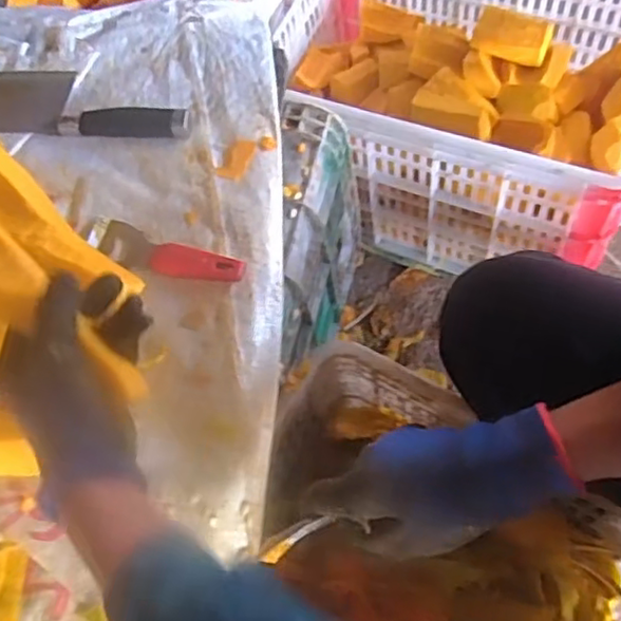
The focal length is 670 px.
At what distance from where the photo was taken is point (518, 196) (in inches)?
30.49

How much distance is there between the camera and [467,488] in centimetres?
40.8

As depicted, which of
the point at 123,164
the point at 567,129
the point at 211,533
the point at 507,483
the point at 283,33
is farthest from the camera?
the point at 283,33

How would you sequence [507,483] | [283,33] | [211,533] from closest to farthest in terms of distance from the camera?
[507,483], [211,533], [283,33]

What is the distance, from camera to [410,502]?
15.96 inches

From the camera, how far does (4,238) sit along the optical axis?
50.9 centimetres

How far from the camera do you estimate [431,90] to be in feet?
2.993

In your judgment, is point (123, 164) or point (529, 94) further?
point (529, 94)

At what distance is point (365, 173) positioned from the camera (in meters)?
0.862

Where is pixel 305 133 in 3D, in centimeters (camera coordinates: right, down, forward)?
(-0.5, -19.0, 70.7)

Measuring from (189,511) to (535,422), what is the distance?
10.09 inches

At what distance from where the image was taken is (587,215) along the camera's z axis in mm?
735

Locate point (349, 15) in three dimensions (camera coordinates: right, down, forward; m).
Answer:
(0.064, -0.486, 1.081)

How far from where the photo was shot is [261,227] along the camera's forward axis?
0.622 meters

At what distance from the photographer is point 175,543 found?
344mm

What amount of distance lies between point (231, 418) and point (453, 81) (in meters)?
0.605

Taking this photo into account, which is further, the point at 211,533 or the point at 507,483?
the point at 211,533

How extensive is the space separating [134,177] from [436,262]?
497 mm

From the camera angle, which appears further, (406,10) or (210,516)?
(406,10)

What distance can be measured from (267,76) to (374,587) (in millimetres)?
519

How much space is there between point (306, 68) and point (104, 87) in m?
0.383

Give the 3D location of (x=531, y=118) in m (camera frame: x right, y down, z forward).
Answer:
(0.304, -0.263, 0.902)

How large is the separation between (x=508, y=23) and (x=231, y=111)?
472mm
